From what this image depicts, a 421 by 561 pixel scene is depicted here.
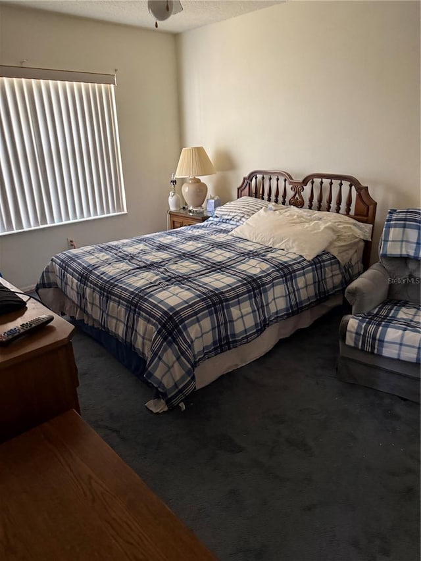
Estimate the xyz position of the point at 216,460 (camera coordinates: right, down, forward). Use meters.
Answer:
(0.03, 0.85, 1.85)

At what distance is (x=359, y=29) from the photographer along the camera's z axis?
296 centimetres

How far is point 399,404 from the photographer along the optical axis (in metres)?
2.17

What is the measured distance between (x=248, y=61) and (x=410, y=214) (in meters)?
2.29

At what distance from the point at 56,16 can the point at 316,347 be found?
3.60 metres

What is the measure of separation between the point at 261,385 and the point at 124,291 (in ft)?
3.29

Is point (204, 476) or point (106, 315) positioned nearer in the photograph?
point (204, 476)

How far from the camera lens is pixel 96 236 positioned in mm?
4293

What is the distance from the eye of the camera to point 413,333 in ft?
6.73

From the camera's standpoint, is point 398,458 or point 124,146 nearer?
point 398,458

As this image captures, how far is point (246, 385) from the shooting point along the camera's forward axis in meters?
2.38

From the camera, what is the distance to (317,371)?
8.13 feet

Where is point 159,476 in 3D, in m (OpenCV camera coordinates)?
(-0.23, 0.89, 1.78)

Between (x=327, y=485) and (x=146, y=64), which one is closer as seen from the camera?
(x=327, y=485)

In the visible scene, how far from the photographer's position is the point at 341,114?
3.23 metres

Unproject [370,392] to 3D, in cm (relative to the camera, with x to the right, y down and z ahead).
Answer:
(93, 65, 227)

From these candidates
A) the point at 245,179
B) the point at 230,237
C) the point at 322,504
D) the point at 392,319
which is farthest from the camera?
the point at 245,179

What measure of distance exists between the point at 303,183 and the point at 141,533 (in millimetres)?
3183

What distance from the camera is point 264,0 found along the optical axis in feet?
10.7

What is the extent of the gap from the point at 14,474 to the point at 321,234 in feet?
8.15

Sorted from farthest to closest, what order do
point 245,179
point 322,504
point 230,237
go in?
point 245,179 → point 230,237 → point 322,504

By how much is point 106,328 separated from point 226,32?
3.19m

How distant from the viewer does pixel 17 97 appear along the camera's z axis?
11.3ft
